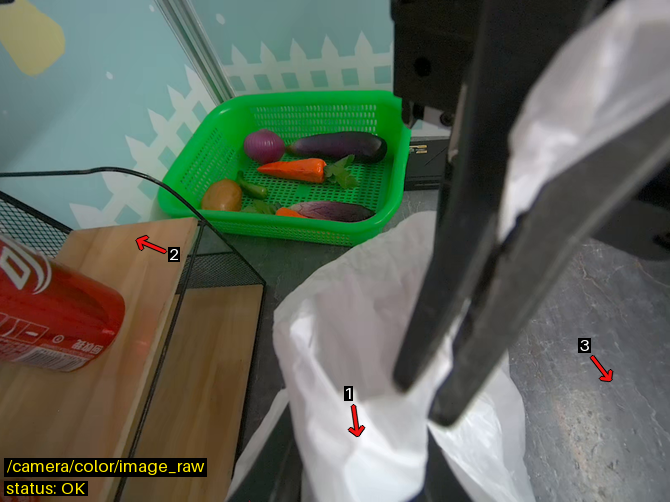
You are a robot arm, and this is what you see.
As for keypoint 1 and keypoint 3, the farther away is keypoint 3.
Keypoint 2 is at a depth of 29.6 cm.
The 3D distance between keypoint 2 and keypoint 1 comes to 31.5 cm.
